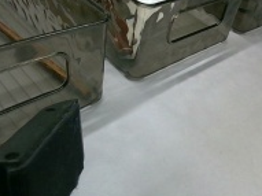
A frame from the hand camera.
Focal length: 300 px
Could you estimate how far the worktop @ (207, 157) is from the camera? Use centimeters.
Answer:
22.2 cm
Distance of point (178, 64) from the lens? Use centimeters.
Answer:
30.1 cm
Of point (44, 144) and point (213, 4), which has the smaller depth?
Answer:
point (44, 144)
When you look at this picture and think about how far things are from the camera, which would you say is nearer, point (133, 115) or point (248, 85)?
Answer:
point (133, 115)
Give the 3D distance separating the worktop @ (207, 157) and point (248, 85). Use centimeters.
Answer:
10.8 cm
